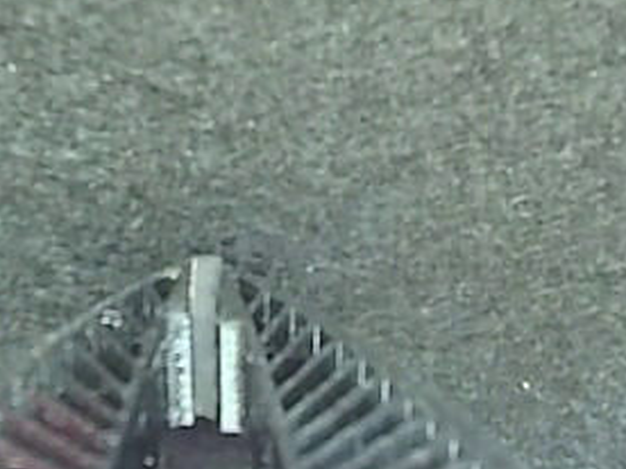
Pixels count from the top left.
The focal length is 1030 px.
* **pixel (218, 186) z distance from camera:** 14.1 cm
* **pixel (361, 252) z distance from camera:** 14.3 cm
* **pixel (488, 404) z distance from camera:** 15.0 cm
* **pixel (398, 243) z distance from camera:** 14.4 cm
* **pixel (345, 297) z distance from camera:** 14.4 cm
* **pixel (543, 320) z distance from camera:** 14.8 cm
